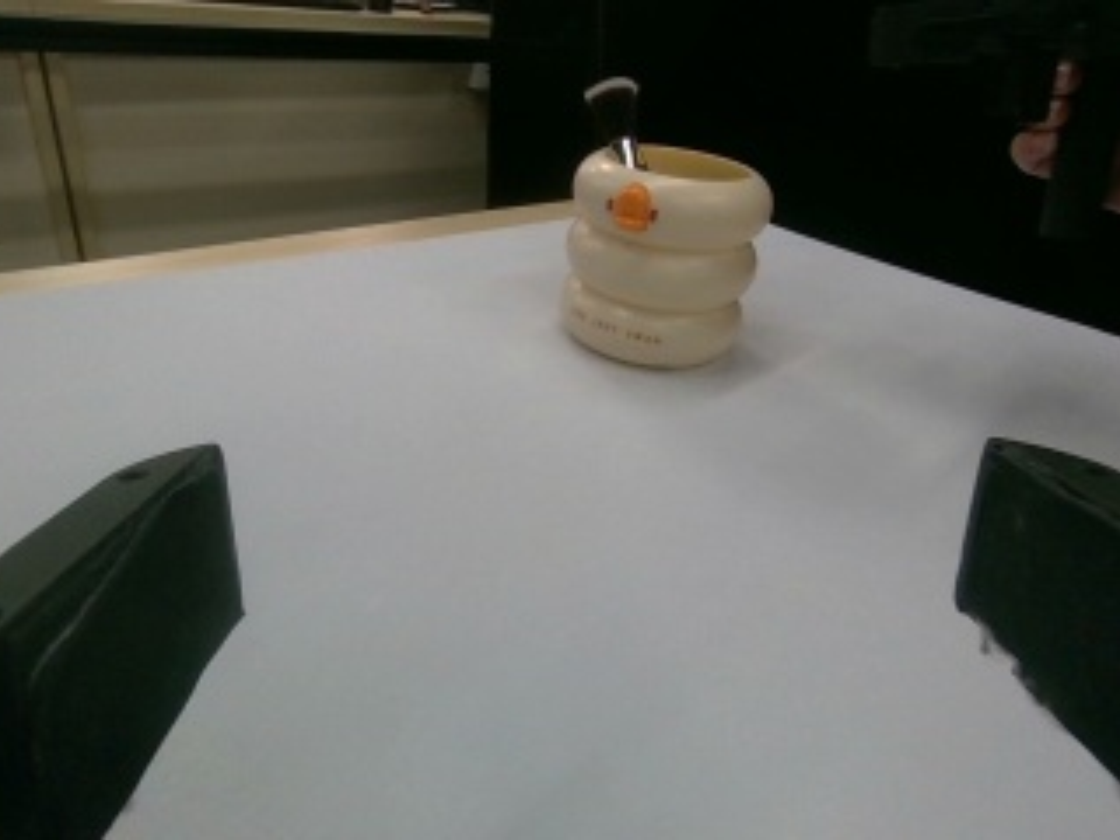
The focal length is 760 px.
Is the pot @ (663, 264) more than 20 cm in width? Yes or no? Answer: No.
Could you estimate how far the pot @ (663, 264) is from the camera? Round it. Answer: ~37 cm.
